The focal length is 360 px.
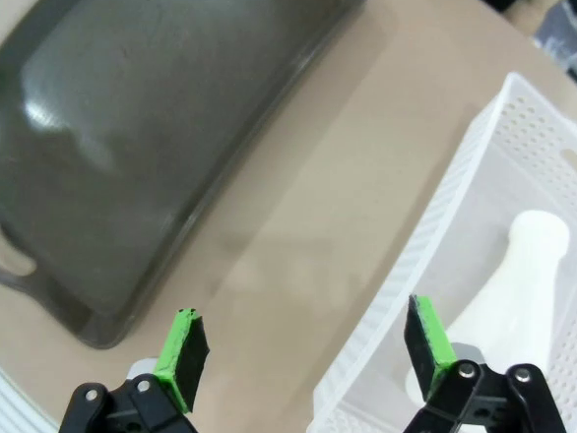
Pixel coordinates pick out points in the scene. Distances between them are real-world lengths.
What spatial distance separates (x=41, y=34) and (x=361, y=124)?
33.0cm

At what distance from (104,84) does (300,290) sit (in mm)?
240

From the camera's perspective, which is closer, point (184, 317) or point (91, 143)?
point (184, 317)

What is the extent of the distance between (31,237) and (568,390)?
1.578 ft

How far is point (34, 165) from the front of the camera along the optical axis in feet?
0.844

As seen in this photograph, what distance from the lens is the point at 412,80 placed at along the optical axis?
288mm

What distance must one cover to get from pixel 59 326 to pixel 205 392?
0.443ft

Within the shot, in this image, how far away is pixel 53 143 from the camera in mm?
260

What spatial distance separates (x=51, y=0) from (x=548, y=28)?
2.233 m

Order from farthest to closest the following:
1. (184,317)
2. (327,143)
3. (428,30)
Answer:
(428,30) > (327,143) > (184,317)

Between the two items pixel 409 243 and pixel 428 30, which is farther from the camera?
pixel 428 30

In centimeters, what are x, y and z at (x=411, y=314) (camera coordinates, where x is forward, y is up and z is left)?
(13.2, -3.9, -4.8)

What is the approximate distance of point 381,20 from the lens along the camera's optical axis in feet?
0.970

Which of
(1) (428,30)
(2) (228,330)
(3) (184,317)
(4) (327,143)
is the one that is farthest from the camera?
(1) (428,30)

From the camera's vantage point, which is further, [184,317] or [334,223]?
[334,223]

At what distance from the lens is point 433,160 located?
27.9 cm

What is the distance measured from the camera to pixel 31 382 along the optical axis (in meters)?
0.237

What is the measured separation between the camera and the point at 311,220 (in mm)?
267

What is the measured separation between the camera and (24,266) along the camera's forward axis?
24.4 centimetres

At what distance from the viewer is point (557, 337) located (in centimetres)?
26.2

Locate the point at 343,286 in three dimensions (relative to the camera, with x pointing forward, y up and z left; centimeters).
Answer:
(26.2, -5.3, -4.1)

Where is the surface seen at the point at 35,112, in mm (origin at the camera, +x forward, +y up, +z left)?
(263, 98, 233)

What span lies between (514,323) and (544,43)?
1.771 m
